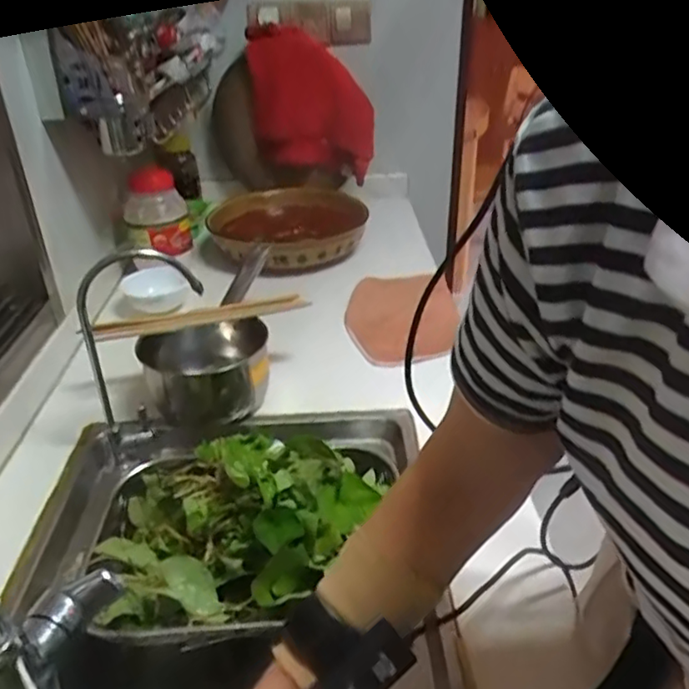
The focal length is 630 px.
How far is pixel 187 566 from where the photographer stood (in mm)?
598

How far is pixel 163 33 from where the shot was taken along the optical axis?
3.311 feet

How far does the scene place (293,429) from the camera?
78.7 cm

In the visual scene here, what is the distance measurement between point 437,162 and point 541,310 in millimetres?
1379

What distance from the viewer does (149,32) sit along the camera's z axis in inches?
38.22

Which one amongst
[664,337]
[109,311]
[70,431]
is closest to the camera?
[664,337]

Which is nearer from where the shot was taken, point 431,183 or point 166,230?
point 166,230

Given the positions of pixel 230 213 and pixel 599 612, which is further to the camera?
pixel 230 213

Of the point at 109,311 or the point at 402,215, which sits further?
the point at 402,215

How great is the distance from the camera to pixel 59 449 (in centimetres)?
80.9

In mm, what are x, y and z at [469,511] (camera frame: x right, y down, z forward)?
(85, 113, 426)

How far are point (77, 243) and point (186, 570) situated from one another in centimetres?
70.5

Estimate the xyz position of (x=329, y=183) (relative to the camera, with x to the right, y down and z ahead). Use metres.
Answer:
(-0.031, -0.342, 1.331)

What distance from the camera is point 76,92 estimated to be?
2.865 ft

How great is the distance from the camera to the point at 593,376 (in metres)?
0.269

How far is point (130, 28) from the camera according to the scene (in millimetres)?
940

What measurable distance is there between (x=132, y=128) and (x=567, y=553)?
80.5cm

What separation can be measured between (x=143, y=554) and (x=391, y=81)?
1158 millimetres

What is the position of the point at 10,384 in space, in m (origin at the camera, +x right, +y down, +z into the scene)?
(-0.410, 0.049, 0.771)

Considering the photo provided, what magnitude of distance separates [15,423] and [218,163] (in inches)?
34.59

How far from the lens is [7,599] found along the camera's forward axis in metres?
0.573

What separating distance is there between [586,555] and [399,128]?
3.680 ft

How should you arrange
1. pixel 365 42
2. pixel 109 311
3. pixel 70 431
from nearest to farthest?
pixel 70 431, pixel 109 311, pixel 365 42
